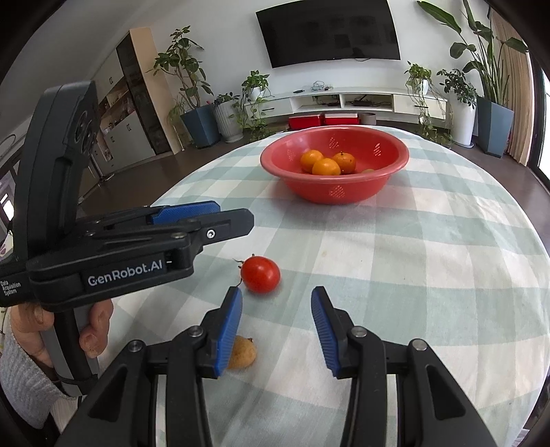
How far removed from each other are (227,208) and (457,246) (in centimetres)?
29.2

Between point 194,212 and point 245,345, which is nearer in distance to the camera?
point 245,345

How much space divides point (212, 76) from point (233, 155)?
2.400 m

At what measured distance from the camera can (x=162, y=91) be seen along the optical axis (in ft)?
7.015

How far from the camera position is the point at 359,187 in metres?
0.203

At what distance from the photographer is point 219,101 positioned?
191.6 centimetres

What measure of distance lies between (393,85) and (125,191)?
3437 millimetres

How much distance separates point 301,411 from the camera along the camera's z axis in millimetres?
102

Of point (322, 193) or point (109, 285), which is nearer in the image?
point (109, 285)

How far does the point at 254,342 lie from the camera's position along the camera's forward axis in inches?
5.85

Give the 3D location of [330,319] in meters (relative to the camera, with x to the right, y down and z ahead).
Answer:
(0.025, 0.037, 0.090)

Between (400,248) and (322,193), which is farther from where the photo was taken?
(322,193)

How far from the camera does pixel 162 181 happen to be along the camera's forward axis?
201.7 centimetres

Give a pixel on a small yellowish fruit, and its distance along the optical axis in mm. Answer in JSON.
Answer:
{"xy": [243, 351], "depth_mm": 125}

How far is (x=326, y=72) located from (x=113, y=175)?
4710mm

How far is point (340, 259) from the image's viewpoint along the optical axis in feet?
0.616

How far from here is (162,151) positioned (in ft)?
9.192

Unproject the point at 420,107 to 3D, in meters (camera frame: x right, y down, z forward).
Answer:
(1.232, -1.118, 1.205)
